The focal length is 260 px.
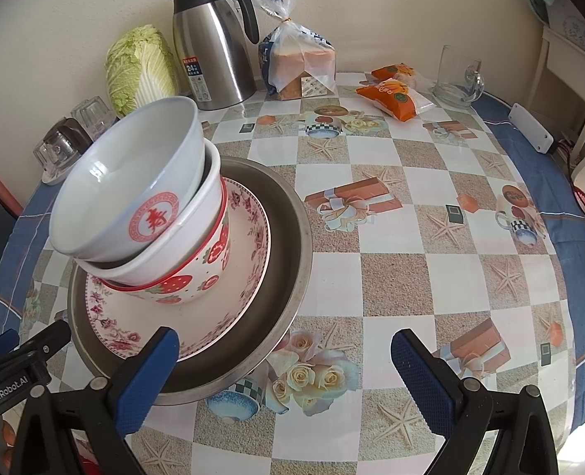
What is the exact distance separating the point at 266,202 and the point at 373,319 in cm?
13.4

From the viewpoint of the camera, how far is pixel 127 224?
88 mm

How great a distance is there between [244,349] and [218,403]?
0.078m

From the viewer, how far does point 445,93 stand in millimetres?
377

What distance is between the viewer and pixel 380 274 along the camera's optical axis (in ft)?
0.724

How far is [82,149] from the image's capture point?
41.4cm

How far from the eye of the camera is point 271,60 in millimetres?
336

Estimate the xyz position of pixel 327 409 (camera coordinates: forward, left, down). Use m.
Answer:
(0.162, -0.028, 0.131)

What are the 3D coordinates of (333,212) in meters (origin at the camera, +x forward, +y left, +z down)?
(0.262, -0.043, -0.026)

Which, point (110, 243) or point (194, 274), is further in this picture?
point (194, 274)

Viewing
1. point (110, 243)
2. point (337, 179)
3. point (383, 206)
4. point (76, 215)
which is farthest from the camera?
point (337, 179)

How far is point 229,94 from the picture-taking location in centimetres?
40.9

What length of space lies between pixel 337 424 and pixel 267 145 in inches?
13.04

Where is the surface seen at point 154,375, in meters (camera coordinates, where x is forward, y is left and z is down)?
(0.073, 0.050, 0.050)

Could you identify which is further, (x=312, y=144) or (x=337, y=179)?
(x=312, y=144)

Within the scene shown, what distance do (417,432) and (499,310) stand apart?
141 millimetres

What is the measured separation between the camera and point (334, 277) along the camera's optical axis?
224mm

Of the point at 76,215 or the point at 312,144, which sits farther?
the point at 312,144

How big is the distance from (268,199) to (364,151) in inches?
6.71

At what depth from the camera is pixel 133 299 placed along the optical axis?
0.189 meters

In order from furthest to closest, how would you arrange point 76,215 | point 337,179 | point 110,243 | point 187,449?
point 337,179 → point 187,449 → point 76,215 → point 110,243

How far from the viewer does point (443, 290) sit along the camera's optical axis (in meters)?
0.204

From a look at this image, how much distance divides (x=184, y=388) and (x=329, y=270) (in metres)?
0.156
